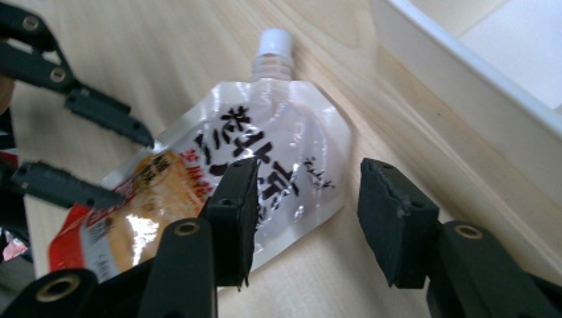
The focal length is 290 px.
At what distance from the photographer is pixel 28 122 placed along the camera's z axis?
0.232 m

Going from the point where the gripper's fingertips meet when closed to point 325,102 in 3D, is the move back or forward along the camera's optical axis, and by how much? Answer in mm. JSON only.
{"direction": "forward", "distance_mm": 22}

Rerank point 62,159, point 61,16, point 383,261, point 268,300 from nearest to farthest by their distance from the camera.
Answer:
point 383,261
point 268,300
point 62,159
point 61,16

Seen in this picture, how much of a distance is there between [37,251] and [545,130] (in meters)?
0.261

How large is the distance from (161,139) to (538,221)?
177mm

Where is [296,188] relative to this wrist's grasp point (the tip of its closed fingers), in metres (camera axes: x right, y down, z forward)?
(-0.002, 0.007, 0.014)

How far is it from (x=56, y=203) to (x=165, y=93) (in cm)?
8.9

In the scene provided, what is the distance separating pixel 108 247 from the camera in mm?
138

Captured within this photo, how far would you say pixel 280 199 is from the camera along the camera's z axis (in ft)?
0.423

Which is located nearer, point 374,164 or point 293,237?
point 374,164

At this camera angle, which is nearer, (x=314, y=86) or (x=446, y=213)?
(x=446, y=213)

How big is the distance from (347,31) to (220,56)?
78mm

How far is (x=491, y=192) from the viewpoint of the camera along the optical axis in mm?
109

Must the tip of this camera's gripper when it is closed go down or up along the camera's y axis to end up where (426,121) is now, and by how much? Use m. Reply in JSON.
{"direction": "up", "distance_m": 0.023}

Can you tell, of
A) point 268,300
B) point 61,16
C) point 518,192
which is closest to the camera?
point 518,192

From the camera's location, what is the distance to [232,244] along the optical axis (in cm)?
7.1

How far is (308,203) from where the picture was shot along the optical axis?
128 mm

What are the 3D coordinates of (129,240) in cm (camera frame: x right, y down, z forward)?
(-7.2, 3.9, 13.6)

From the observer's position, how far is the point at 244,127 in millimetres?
140

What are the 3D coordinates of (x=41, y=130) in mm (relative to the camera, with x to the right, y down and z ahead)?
(-187, -22, 223)

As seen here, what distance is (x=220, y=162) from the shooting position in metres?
0.142

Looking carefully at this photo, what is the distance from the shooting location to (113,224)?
0.141 meters

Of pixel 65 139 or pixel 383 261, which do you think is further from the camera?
pixel 65 139

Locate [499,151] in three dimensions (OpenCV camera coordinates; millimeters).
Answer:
(81, -3, 106)

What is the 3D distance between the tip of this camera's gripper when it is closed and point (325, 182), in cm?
1.8

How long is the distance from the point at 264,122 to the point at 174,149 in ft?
0.175

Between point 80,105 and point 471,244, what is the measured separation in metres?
0.154
